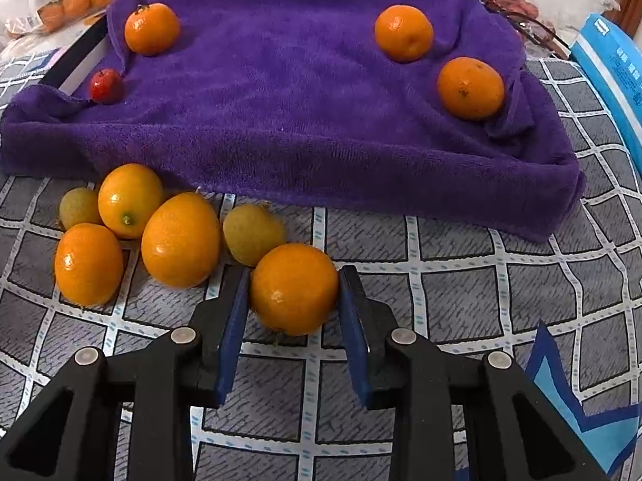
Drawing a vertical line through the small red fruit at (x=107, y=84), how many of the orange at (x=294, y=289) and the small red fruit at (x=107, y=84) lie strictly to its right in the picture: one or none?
one
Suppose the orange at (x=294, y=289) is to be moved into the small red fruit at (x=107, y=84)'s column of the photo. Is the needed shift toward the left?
yes
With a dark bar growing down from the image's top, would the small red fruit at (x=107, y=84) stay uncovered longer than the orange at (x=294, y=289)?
no
